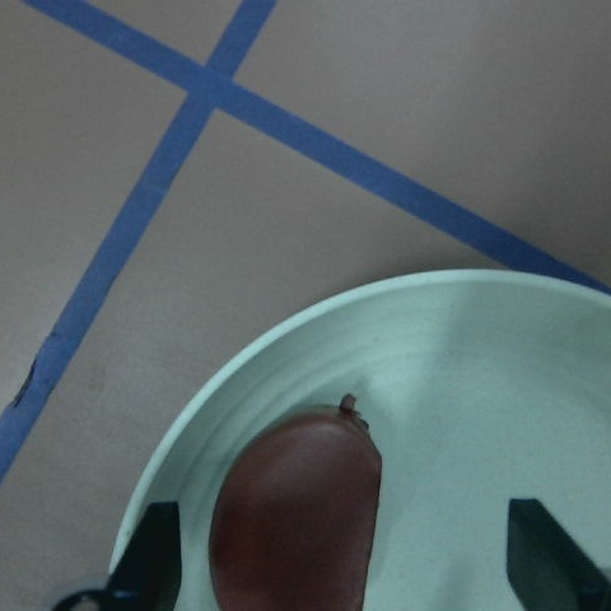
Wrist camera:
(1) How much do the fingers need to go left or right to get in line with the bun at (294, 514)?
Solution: left 1.2 centimeters
